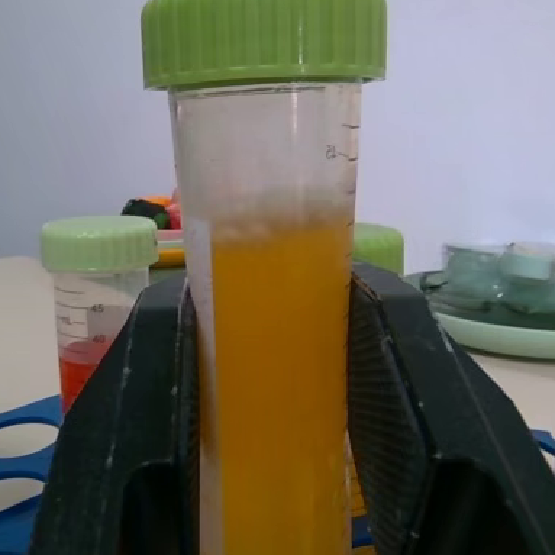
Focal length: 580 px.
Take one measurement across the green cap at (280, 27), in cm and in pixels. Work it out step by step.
True size ≈ 3.1 cm
Edge pixels: (142, 34), (385, 23)
Size in pixels = √((385 - 142)² + (34 - 23)²) = 243 px
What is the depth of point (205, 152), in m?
0.074
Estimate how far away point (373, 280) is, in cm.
8.3
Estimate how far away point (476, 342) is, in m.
0.402
